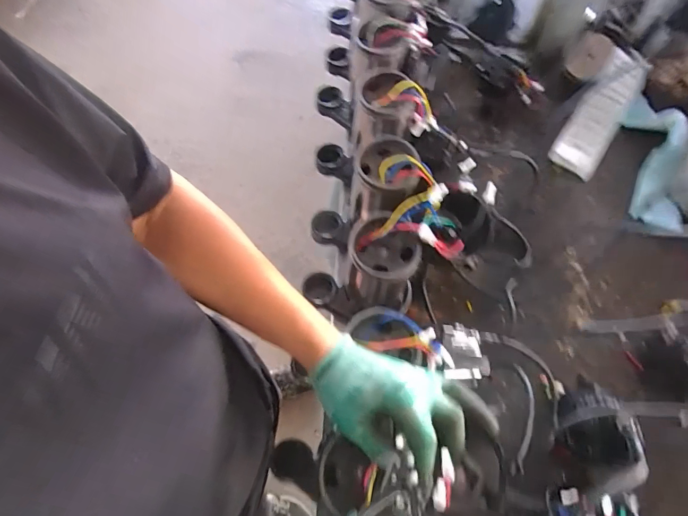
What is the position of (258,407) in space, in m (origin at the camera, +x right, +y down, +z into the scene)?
(-0.090, 0.159, 0.425)

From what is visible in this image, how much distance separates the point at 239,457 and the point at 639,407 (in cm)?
48.7

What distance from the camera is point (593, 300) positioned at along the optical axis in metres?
0.673

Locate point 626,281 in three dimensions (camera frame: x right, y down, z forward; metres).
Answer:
(0.493, 0.041, 0.699)

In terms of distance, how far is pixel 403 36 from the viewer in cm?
66.3

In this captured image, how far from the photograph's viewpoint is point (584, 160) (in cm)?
75.5

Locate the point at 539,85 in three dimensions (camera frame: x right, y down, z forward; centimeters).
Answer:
(37.9, -33.5, 77.8)

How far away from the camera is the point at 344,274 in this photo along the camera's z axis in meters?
0.687

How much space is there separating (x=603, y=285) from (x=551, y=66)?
432mm

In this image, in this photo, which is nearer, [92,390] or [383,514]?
[92,390]

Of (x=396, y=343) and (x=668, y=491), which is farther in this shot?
(x=668, y=491)

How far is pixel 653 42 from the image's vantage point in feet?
2.927

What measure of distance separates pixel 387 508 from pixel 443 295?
38.8 centimetres

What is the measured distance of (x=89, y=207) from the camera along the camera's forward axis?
0.251 meters

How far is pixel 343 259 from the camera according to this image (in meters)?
0.678

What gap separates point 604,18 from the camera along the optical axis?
0.834 metres

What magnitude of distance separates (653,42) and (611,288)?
61.4 cm

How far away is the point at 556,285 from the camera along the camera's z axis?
0.660m

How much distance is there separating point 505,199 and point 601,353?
29.8cm

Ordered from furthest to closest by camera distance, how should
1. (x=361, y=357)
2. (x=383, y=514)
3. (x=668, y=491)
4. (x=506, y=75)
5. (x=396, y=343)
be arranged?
(x=506, y=75) → (x=668, y=491) → (x=396, y=343) → (x=361, y=357) → (x=383, y=514)

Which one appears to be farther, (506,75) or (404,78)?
(506,75)

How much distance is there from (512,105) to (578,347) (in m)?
0.473

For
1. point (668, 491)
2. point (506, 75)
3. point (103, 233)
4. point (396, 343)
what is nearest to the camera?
point (103, 233)
